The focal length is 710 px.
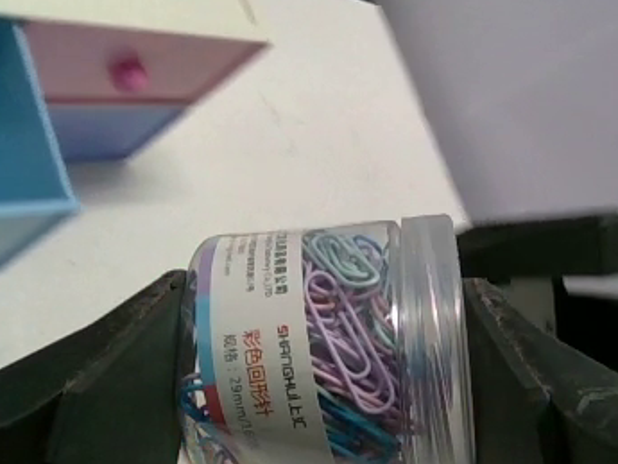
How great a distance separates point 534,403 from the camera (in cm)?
8.1

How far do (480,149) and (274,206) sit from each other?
373mm

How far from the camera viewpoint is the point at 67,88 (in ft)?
1.239

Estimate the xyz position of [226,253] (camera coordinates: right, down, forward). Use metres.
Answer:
(-0.017, 0.004, 0.145)

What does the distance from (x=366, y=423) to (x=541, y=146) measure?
75.5 cm

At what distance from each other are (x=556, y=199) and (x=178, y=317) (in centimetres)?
75.4

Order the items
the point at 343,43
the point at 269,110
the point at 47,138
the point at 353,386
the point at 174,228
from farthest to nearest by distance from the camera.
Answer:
1. the point at 343,43
2. the point at 269,110
3. the point at 174,228
4. the point at 47,138
5. the point at 353,386

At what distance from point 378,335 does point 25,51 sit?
0.235 m

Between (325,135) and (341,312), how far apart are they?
0.581m

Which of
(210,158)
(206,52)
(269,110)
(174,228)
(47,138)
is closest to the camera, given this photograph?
(47,138)

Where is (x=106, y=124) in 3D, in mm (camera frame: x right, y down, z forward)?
(-125, -67, 443)

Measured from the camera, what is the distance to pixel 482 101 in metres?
0.871

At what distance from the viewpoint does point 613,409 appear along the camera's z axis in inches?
2.99

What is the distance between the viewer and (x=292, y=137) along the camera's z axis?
0.664 meters

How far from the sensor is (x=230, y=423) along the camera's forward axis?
134mm

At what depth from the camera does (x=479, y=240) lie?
0.834 feet

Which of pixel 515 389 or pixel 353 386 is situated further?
pixel 353 386

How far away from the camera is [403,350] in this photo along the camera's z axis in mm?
129

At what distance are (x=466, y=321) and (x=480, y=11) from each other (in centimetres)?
81.6

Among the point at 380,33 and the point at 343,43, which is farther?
the point at 380,33

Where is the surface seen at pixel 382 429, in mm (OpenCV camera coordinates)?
(14, 36, 130)

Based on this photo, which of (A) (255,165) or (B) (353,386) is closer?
(B) (353,386)

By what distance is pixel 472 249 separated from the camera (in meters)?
0.254
